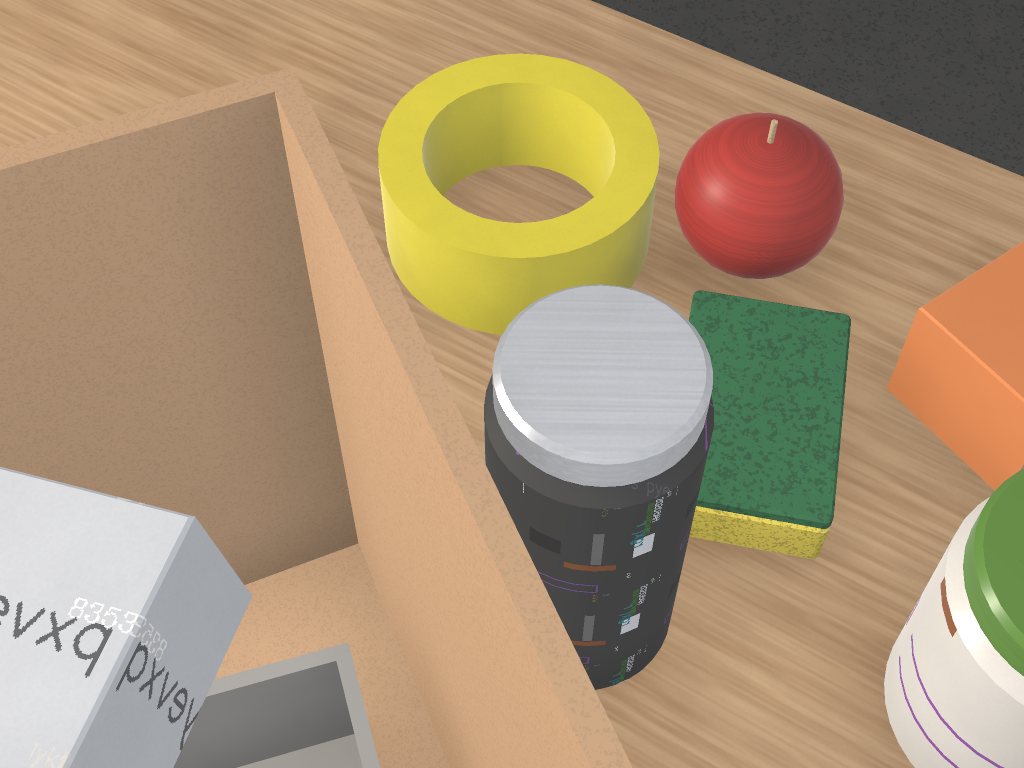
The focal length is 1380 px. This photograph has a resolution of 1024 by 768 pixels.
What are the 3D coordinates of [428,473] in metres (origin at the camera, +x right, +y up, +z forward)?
(-0.017, -0.019, 0.287)

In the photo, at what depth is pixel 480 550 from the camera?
258 millimetres

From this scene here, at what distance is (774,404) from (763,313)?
0.136ft

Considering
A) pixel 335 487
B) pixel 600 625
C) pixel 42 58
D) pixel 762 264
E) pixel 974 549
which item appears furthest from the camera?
pixel 42 58

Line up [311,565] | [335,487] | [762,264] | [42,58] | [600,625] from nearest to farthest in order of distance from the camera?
[600,625]
[335,487]
[311,565]
[762,264]
[42,58]

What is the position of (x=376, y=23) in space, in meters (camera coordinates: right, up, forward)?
(-0.064, 0.171, 0.657)

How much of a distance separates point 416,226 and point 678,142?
5.92 inches

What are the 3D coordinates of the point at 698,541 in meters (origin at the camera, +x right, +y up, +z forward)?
(0.067, -0.057, 0.499)

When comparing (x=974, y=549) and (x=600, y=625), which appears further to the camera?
(x=600, y=625)

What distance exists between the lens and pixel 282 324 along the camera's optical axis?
1.254 ft

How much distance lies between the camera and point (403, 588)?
1.325 feet

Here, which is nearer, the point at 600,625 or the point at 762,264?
the point at 600,625

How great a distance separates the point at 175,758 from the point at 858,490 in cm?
30.9

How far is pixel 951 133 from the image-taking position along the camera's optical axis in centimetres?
179.5

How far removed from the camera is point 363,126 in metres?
0.618

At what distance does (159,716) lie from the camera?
0.265 m

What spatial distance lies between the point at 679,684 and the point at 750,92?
0.290m

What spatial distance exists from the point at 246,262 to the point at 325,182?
6.4cm

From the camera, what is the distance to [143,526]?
0.262m

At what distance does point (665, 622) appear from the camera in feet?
1.478

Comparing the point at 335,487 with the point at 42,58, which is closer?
the point at 335,487

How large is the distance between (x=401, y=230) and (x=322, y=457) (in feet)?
0.414

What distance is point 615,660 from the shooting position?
17.46 inches
